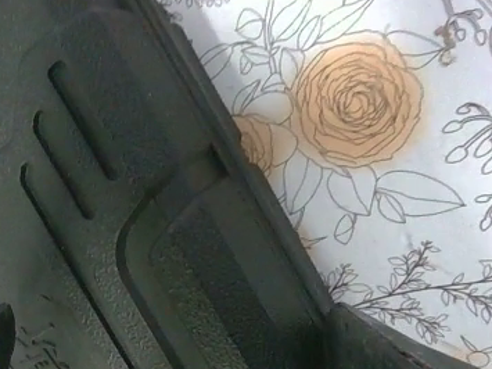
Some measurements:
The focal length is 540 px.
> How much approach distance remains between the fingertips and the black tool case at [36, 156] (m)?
0.026
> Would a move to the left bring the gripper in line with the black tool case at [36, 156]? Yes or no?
yes
